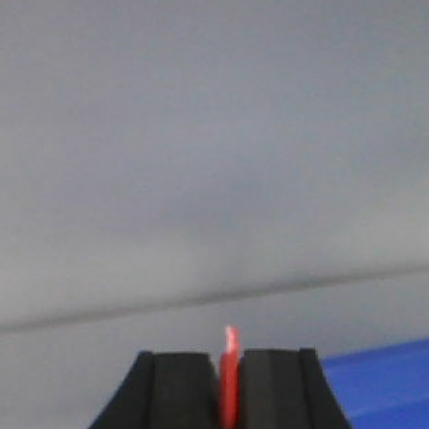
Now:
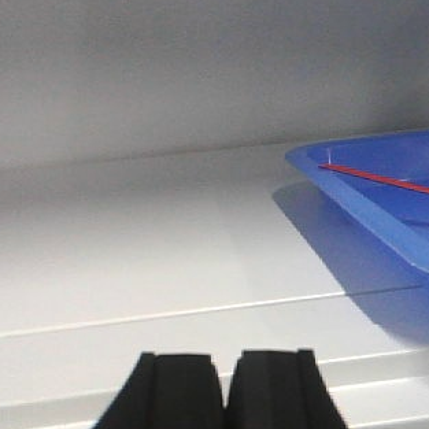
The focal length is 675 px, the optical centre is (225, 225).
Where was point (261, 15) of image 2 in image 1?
[73, 178]
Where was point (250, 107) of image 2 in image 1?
[58, 275]
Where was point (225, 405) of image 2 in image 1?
on the gripper
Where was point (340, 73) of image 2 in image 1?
[162, 238]
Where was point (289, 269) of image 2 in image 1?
out of view
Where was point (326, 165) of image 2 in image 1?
out of view
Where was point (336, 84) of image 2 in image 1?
[157, 249]
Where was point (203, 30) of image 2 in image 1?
[3, 193]
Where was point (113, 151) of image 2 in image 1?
out of view
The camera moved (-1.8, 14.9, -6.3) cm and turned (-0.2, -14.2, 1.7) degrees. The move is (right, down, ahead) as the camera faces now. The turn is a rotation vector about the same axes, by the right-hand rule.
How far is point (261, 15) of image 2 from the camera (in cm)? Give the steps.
Same point in image 1: (73, 178)
Lens distortion: small
Without the rotation = (73, 178) rotated by (0.2, 14.2, -1.7) degrees = (241, 179)
Parallax in y = 179 − 15 = 164 px
Pixels from centre = 179 − 225 = -46 px
Depth = (focal length × move down − pixels from centre × move ahead) / parallax = (675 × 14.9 − (-46) × (-6.3)) / 164 = (10057.5 − 289.8) / 164 = 9767.7 / 164 = 59.6 cm
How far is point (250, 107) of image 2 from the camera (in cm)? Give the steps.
Same point in image 1: (58, 275)
Lens distortion: small
Without the rotation = (58, 275) rotated by (0.2, 14.2, -1.7) degrees = (230, 274)
Parallax in y = 274 − 107 = 167 px
Pixels from centre = 274 − 225 = 49 px
Depth = (focal length × move down − pixels from centre × move ahead) / parallax = (675 × 14.9 − 49 × (-6.3)) / 167 = (10057.5 − (-308.7)) / 167 = 10366.2 / 167 = 62.1 cm
